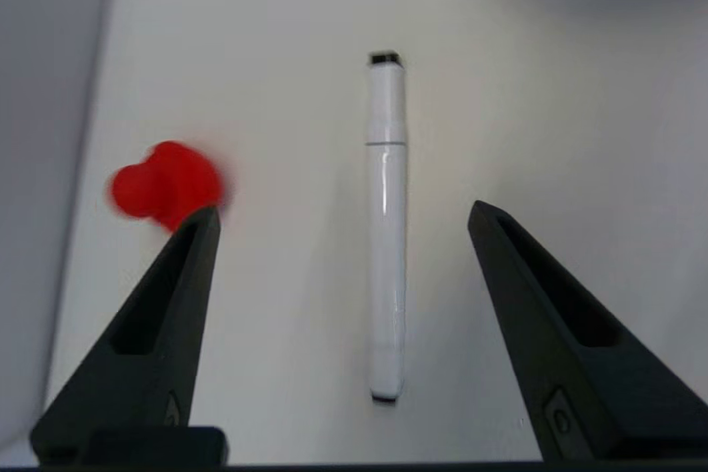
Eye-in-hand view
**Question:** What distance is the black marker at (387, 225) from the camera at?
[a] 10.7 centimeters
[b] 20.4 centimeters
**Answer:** [b] 20.4 centimeters

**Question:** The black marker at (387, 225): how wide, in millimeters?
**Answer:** 17 millimeters

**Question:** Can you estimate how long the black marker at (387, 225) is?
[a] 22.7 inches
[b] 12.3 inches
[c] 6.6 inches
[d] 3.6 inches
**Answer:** [c] 6.6 inches

